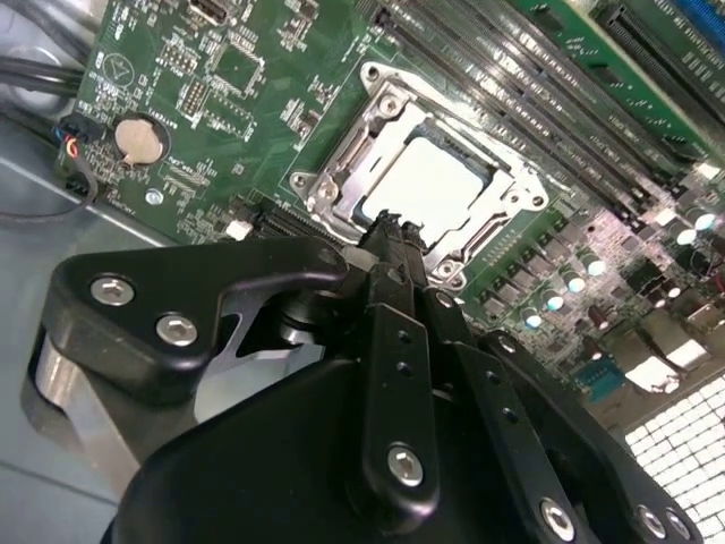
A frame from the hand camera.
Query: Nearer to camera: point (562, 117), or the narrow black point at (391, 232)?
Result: the narrow black point at (391, 232)
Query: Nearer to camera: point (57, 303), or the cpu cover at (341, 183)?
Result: point (57, 303)
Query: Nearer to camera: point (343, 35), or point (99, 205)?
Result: point (343, 35)
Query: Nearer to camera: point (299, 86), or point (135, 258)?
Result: point (135, 258)
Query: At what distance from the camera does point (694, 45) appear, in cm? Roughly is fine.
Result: 17 cm
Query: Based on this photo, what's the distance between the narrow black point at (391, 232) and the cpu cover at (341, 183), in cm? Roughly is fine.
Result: 6 cm
